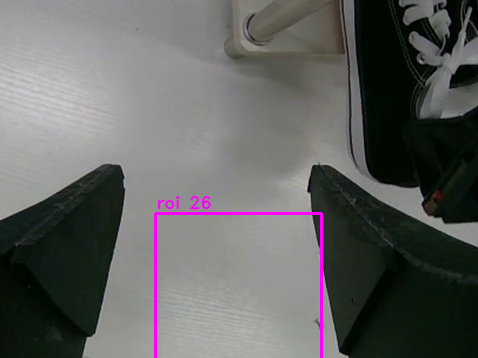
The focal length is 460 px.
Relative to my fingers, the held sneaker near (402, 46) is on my right.
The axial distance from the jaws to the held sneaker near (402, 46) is 0.21 m.
